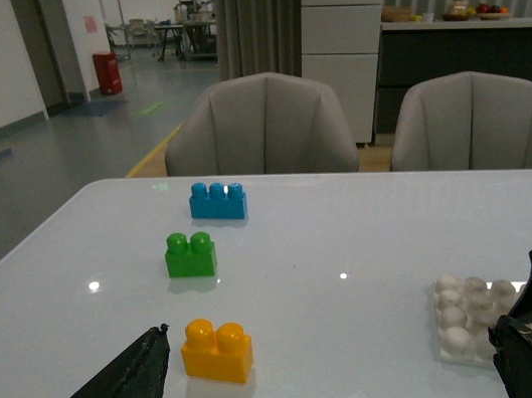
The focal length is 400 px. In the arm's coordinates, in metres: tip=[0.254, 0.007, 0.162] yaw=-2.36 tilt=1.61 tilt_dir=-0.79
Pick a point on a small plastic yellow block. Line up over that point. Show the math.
Small plastic yellow block: at (219, 355)
Going straight down, the gripper lands: below the image
Offset right in the image ≈ -0.065 m
Offset up in the image ≈ 0.207 m
Image right, in the arm's axes = (cos(yaw), sin(yaw)) = (cos(-2.36), sin(-2.36)) = (-0.710, -0.704)
Image up, in the arm's axes = (-sin(yaw), cos(yaw)) = (0.704, -0.710)
Move = offset right × image right + offset up × image up = -0.065 × (-0.710, -0.704) + 0.207 × (0.704, -0.710) = (0.192, -0.101) m
Goal = tip + move = (0.254, 0.007) + (0.192, -0.101) = (0.446, -0.094) m
Distance to move = √(0.192² + (-0.101)²) = 0.217 m
Lined up before moving (within 0.02 m)? 0.217 ≥ 0.02, so no
